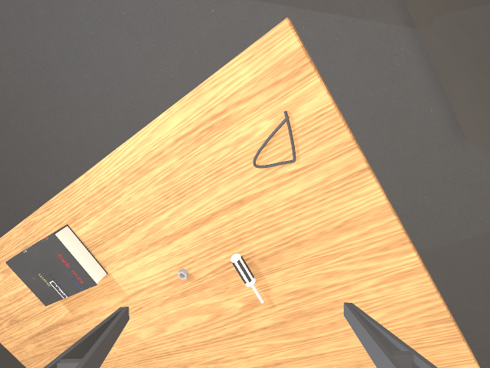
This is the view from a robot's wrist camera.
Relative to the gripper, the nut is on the left.
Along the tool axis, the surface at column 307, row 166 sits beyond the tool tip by 27.9 cm.
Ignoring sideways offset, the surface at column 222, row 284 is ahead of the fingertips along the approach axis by 38.8 cm.
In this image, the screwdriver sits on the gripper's right.
